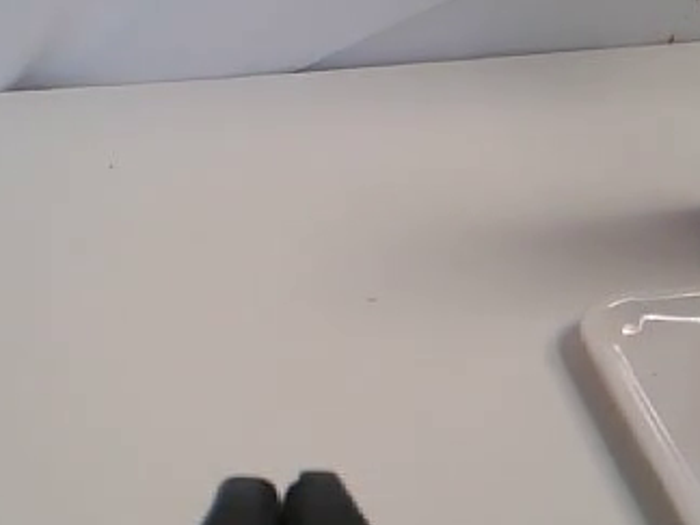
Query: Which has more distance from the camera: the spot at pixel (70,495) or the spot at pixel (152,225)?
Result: The spot at pixel (152,225).
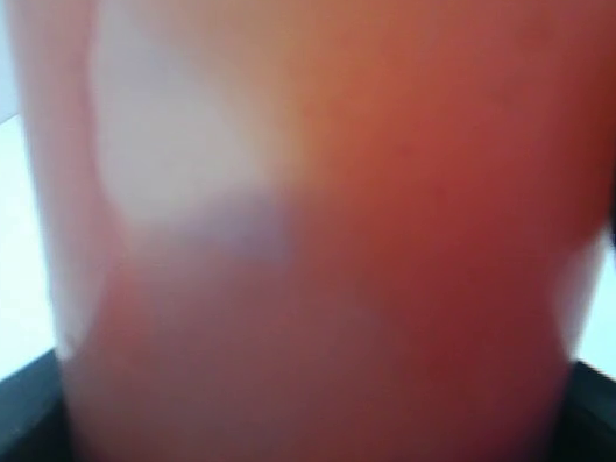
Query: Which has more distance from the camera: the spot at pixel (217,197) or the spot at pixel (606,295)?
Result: The spot at pixel (606,295).
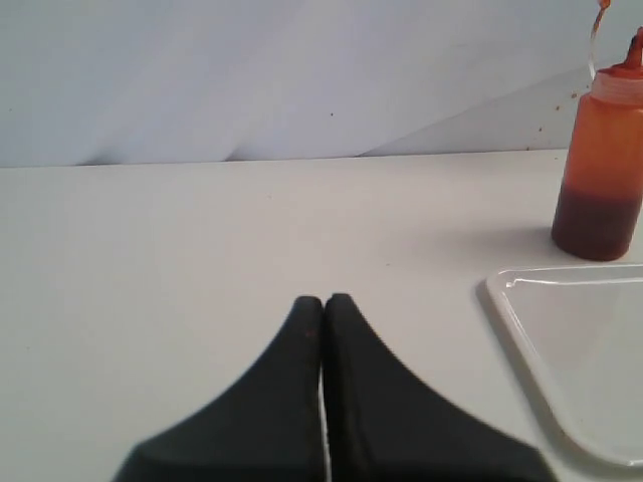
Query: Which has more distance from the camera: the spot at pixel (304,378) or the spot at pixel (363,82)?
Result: The spot at pixel (363,82).
